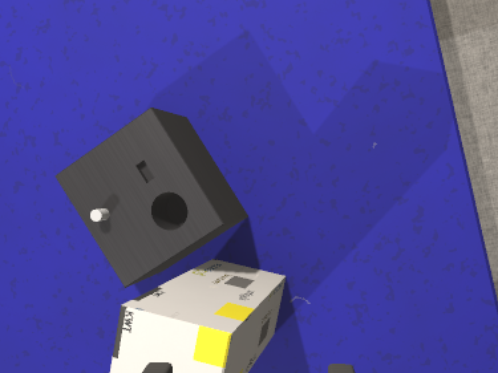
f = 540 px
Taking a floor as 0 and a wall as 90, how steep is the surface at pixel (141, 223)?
Around 0°.
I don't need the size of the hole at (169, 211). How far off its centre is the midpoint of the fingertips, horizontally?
Around 0.081 metres.
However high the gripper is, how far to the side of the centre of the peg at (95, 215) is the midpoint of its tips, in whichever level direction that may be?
Around 0.110 metres.
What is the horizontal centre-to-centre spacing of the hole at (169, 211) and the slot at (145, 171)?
Around 0.023 metres.
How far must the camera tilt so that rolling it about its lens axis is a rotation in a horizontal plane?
Around 14°.
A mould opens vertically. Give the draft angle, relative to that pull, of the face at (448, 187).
Around 90°.
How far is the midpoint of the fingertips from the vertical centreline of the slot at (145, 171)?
Around 0.102 metres.
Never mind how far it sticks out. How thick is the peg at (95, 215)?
Around 0.006 metres.
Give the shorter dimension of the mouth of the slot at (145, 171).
Around 0.005 metres.
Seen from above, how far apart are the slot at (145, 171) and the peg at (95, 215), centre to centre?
Around 0.031 metres.
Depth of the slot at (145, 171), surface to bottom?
Around 0.003 metres.
